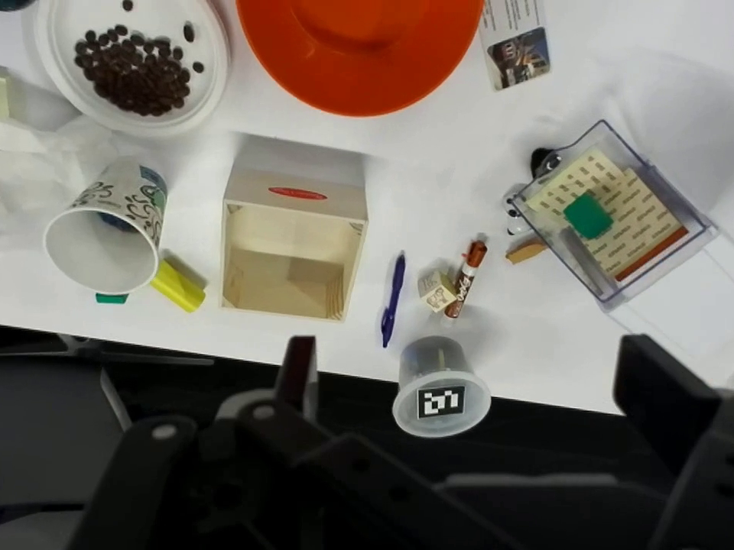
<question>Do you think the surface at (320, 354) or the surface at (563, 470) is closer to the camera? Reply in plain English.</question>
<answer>In the depth comparison of the surface at (320, 354) and the surface at (563, 470), the closer one is the surface at (320, 354).</answer>
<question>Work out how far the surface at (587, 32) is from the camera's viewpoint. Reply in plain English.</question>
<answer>The estimated depth of the surface at (587, 32) from the camera is 18 inches.</answer>
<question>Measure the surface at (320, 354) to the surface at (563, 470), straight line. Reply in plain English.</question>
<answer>Measured point to point, the surface at (320, 354) and the surface at (563, 470) are 64 inches apart.</answer>
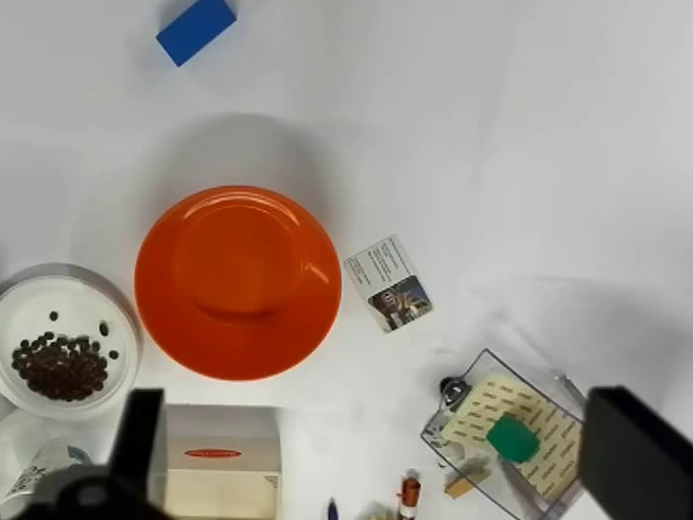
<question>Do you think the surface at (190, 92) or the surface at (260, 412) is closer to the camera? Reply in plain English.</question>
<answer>In the depth comparison of the surface at (190, 92) and the surface at (260, 412), the closer one is the surface at (190, 92).</answer>
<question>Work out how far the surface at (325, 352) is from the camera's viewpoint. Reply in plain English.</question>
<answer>The estimated depth of the surface at (325, 352) from the camera is 29 inches.</answer>
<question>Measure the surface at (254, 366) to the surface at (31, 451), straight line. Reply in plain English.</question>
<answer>Measured point to point, the surface at (254, 366) and the surface at (31, 451) are 10 inches apart.</answer>
